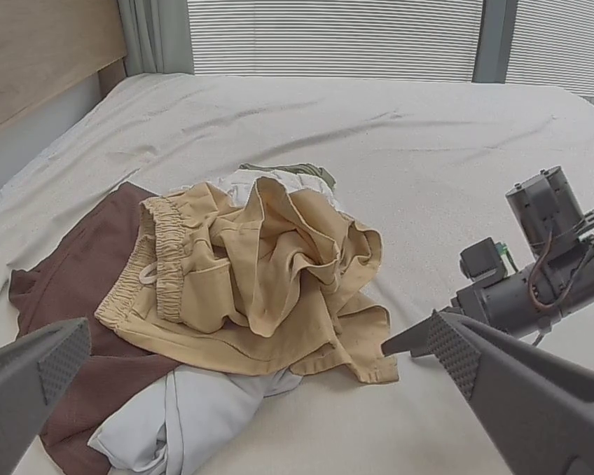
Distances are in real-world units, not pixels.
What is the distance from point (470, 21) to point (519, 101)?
0.49 meters

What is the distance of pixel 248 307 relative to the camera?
0.33 m

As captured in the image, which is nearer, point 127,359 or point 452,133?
point 127,359

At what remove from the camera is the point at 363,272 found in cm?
42.6

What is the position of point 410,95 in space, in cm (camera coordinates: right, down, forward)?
(40.2, -46.8, 116.2)

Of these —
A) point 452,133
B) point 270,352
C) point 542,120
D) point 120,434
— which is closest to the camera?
point 120,434

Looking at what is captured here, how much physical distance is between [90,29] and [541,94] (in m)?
1.74

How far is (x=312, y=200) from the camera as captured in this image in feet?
1.40

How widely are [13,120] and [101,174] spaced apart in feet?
0.85

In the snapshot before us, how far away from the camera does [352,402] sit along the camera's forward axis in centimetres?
36.3

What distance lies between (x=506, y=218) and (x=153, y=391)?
601 millimetres

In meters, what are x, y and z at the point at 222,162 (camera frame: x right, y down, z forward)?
(-0.151, -0.150, 0.715)

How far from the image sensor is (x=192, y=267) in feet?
1.10

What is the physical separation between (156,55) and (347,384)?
1315mm

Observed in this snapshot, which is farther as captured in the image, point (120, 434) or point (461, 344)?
point (120, 434)

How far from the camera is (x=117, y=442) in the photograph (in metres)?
0.26

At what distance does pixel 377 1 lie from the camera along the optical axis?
4.192 ft

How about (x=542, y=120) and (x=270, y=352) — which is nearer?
(x=270, y=352)

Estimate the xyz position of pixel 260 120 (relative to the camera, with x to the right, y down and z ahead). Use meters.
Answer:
(-0.091, -0.304, 0.908)

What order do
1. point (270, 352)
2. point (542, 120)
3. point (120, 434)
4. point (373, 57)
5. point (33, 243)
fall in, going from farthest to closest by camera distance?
point (373, 57) → point (542, 120) → point (33, 243) → point (270, 352) → point (120, 434)

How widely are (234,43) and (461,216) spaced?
1.16m

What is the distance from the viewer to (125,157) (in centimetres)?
69.7

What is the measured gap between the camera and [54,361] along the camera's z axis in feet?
0.25
